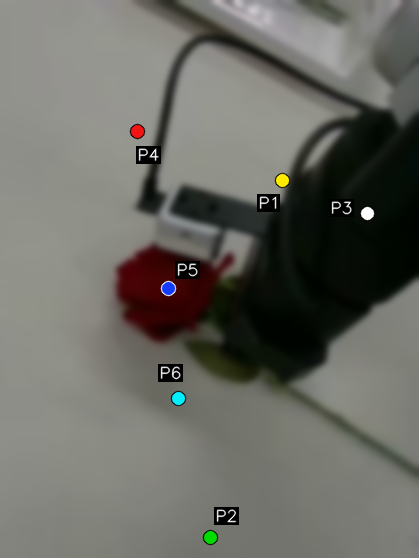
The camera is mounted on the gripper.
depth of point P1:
61 cm
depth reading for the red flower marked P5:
40 cm
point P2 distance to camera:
36 cm
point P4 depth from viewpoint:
57 cm
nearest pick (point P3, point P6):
point P3
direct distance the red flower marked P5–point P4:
22 cm
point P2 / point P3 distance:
22 cm
